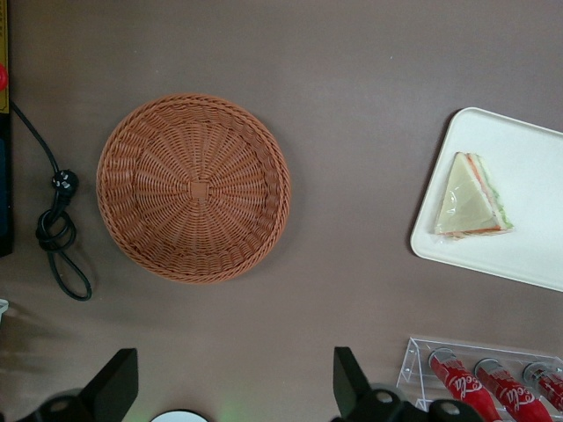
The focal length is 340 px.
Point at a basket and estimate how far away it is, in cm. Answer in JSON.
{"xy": [194, 191], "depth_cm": 56.6}
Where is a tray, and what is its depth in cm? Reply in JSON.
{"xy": [522, 153], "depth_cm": 57.9}
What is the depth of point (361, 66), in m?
0.55
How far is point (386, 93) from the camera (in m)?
0.56
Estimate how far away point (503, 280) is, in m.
0.63
